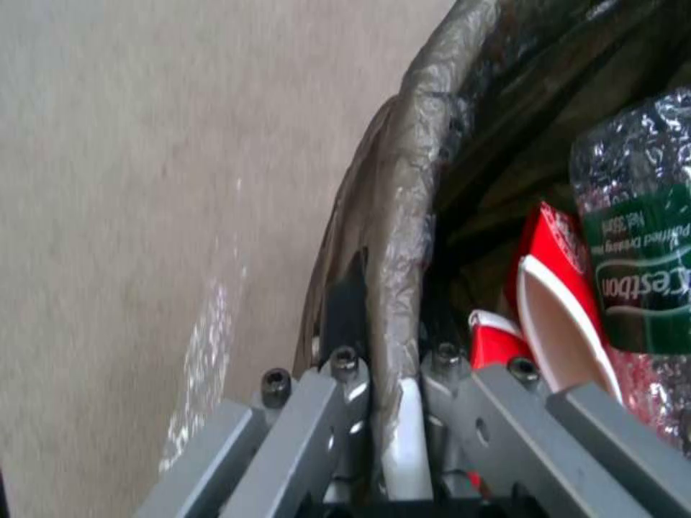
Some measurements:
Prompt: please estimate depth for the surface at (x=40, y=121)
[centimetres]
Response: 44.2 cm

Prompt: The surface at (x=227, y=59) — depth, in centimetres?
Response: 50.9 cm

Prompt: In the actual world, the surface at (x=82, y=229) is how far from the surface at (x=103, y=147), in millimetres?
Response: 87 mm

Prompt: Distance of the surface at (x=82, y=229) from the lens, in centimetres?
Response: 41.2 cm

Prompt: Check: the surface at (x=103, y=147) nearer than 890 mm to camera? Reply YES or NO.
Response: YES

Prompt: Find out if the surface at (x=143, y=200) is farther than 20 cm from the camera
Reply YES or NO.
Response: YES

